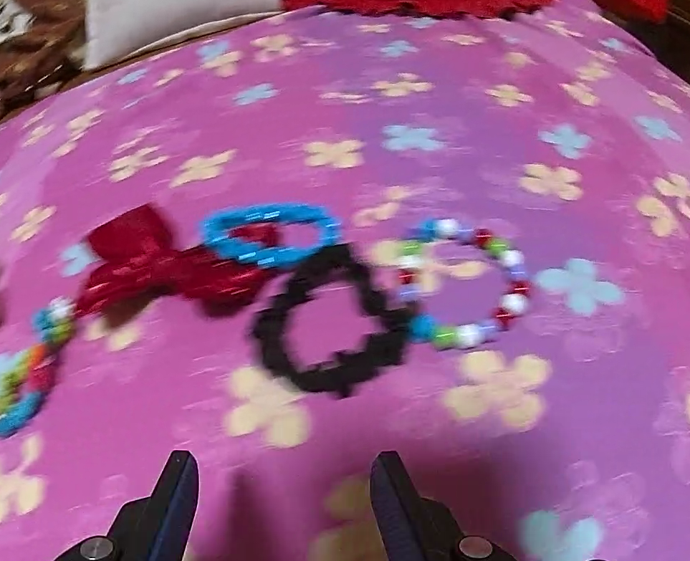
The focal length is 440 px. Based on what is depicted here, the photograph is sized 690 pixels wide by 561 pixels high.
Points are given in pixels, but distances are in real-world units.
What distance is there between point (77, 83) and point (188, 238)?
26.67 inches

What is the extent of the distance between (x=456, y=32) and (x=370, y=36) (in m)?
0.097

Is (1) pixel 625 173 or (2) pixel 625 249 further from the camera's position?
(1) pixel 625 173

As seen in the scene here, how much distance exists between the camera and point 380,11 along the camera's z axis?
497mm

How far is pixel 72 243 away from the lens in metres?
0.254

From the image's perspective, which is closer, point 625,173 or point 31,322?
point 31,322

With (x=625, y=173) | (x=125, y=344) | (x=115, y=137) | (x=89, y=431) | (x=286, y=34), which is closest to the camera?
(x=89, y=431)

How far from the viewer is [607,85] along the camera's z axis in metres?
0.342

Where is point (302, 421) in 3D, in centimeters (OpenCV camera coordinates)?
(-1.6, 5.3, 16.0)

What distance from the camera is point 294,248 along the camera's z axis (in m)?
0.205

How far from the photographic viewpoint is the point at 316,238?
22.6 cm

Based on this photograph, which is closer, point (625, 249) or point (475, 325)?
point (475, 325)

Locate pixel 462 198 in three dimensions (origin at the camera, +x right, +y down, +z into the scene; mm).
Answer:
(66, -47, 239)

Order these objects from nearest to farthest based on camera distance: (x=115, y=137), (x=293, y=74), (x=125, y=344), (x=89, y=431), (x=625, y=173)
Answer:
(x=89, y=431) → (x=125, y=344) → (x=625, y=173) → (x=115, y=137) → (x=293, y=74)

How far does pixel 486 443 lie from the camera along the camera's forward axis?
0.149 meters

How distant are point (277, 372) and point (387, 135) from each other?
0.187 meters

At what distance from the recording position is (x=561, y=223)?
0.221 m

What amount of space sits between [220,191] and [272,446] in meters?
0.170

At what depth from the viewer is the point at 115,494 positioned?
14.3 cm

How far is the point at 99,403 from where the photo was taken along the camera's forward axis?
0.172 m

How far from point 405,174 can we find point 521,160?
0.259ft

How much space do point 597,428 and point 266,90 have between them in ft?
1.154

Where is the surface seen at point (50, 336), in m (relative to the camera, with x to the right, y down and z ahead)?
(-0.149, 0.024, 0.187)
